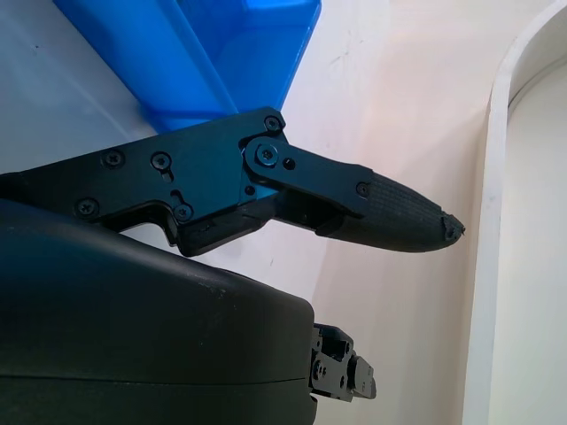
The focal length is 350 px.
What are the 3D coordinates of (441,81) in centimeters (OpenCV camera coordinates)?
(29.7, -25.9, 68.0)

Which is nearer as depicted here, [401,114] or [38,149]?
[38,149]

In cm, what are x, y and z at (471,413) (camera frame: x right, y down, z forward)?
(22.0, 24.3, 41.9)

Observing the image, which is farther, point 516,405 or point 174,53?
point 516,405

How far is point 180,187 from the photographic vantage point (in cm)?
7.9

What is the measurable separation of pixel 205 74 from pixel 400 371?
561mm

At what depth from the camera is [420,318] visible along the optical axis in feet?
1.93

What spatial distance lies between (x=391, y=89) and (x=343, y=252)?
0.34 m

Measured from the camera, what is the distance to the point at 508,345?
52.3 centimetres

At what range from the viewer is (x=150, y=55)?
17.0 cm

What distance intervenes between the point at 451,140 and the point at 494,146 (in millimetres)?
106

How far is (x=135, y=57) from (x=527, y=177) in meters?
0.66

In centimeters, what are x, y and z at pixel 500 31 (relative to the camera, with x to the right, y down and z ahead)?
(41.1, -35.8, 67.7)

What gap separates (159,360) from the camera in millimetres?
60

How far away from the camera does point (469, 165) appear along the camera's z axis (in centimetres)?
63.4

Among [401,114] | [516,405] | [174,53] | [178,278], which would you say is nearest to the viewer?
[178,278]

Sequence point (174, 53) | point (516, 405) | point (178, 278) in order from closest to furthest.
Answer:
point (178, 278) < point (174, 53) < point (516, 405)

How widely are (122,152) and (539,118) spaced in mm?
765

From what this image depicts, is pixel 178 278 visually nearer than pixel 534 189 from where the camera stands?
Yes

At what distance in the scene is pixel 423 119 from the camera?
672 mm

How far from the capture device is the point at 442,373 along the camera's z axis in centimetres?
55.2

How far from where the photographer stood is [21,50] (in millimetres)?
154

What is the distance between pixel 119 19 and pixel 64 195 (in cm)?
12.4
